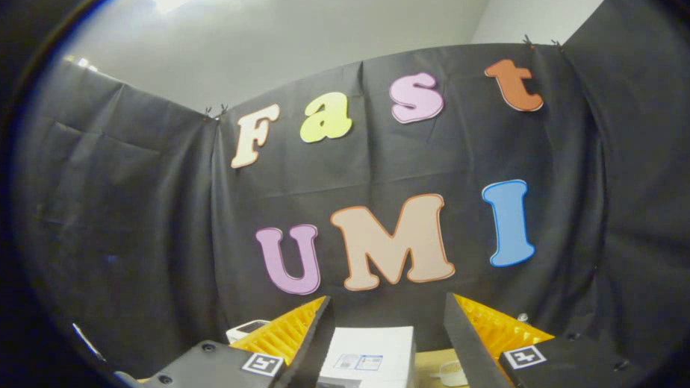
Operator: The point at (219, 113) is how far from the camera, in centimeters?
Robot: 117.2 cm
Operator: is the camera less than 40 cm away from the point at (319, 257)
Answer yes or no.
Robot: no
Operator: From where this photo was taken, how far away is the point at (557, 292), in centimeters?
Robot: 52.1 cm
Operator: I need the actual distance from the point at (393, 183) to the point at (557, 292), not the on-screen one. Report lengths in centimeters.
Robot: 74.7 cm
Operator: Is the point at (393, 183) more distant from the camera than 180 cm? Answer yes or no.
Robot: no
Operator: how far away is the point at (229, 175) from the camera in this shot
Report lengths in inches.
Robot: 38.8 in
